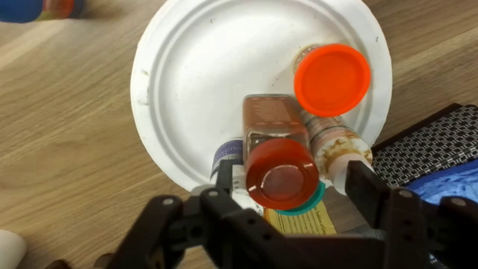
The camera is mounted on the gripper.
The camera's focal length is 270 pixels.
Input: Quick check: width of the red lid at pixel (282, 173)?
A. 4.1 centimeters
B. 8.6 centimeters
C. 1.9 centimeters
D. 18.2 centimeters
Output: A
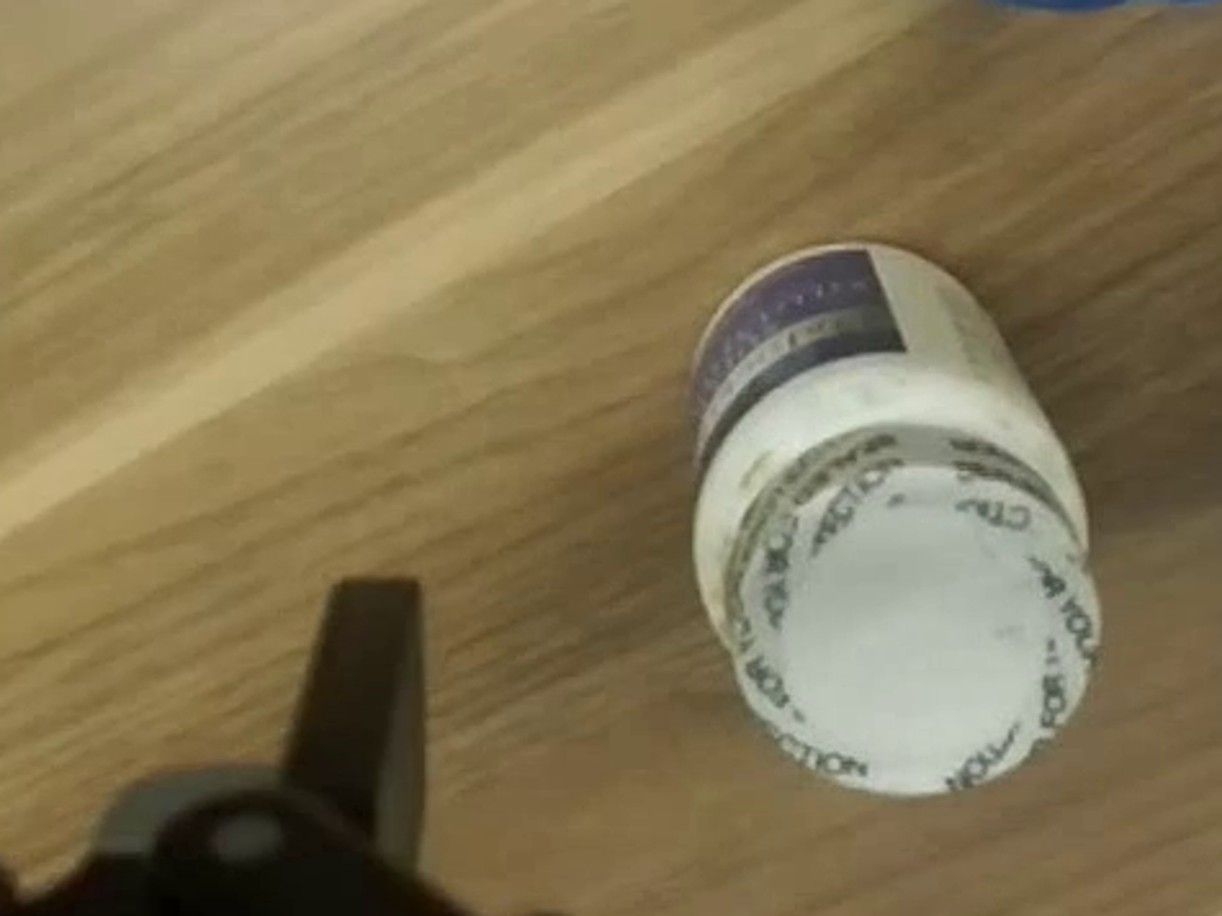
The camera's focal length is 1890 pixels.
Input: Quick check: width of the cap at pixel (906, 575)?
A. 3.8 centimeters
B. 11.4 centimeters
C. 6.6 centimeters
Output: A
